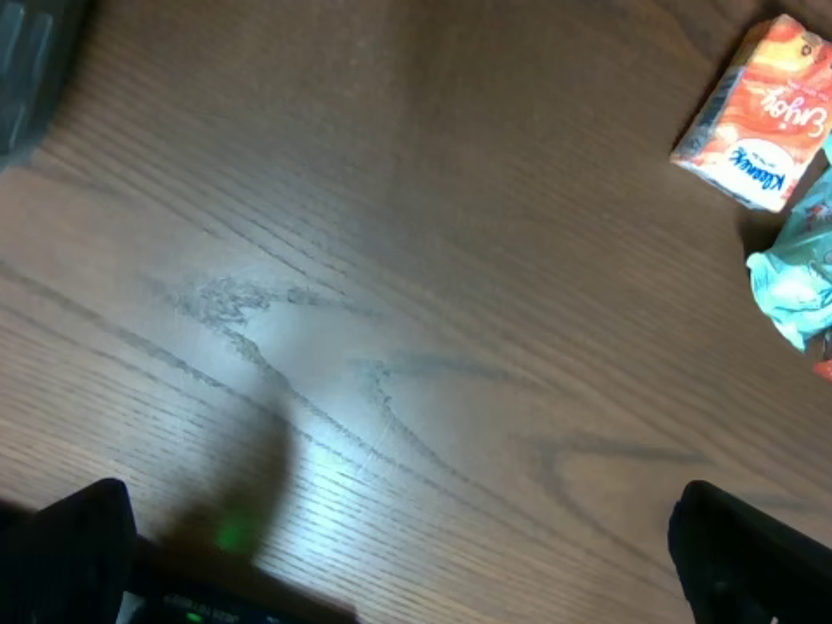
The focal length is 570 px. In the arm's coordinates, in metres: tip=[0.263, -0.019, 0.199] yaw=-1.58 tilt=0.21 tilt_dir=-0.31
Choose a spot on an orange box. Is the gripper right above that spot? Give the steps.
Orange box: at (791, 80)
Going straight down, the gripper lands at: (374, 272)
Error right in the image ~ 0.187 m
Error up in the image ~ 0.096 m
Image right, in the arm's axes = (cos(yaw), sin(yaw)) = (cos(-1.58), sin(-1.58)) = (-0.009, -1.000)
Image up, in the arm's axes = (-sin(yaw), cos(yaw)) = (1.000, -0.009)
Move = error right * image right + error up * image up = 0.187 * (-0.009, -1.000) + 0.096 * (1.000, -0.009) = (0.094, -0.188) m
New position = tip + move = (0.263, -0.019) + (0.094, -0.188) = (0.357, -0.207) m
Distance to move = sqrt(0.094**2 + (-0.188)**2) = 0.210 m
Lined up (within 0.02 m)? 0.210 >= 0.02, so no
